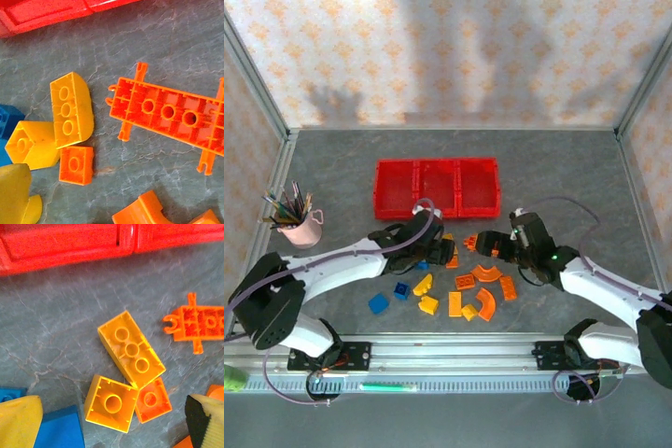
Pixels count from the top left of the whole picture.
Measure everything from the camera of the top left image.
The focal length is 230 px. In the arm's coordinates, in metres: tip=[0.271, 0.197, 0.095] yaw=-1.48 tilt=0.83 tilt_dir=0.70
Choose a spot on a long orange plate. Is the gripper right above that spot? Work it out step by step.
Long orange plate: pixel (187, 117)
Going straight down, the gripper lands at: (196, 161)
Error right in the picture ~ -0.005 m
Error up in the picture ~ 0.027 m
Picture right, in the arm's axes = (cos(yaw), sin(yaw)) = (cos(-1.48), sin(-1.48)) = (0.091, -0.996)
Picture up, in the arm's axes = (-sin(yaw), cos(yaw)) = (0.996, 0.091)
Move = error right * picture right + error up * picture up = -0.005 * (0.091, -0.996) + 0.027 * (0.996, 0.091) = (0.026, 0.007) m
Goal = tip + move = (0.271, 0.197) + (0.026, 0.007) = (0.297, 0.204) m
Length of the move = sqrt(0.026**2 + 0.007**2) = 0.027 m
Lined up (within 0.02 m)? 0.027 >= 0.02, so no
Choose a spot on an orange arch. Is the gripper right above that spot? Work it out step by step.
Orange arch: pixel (150, 217)
Going straight down, the gripper lands at: (196, 161)
Error right in the picture ~ -0.035 m
Error up in the picture ~ -0.040 m
Picture right, in the arm's axes = (cos(yaw), sin(yaw)) = (cos(-1.48), sin(-1.48)) = (0.091, -0.996)
Picture up, in the arm's axes = (-sin(yaw), cos(yaw)) = (0.996, 0.091)
Move = error right * picture right + error up * picture up = -0.035 * (0.091, -0.996) + (-0.040) * (0.996, 0.091) = (-0.043, 0.031) m
Goal = tip + move = (0.271, 0.197) + (-0.043, 0.031) = (0.228, 0.228) m
Length of the move = sqrt((-0.043)**2 + 0.031**2) = 0.053 m
Lined up (within 0.02 m)? 0.053 >= 0.02, so no
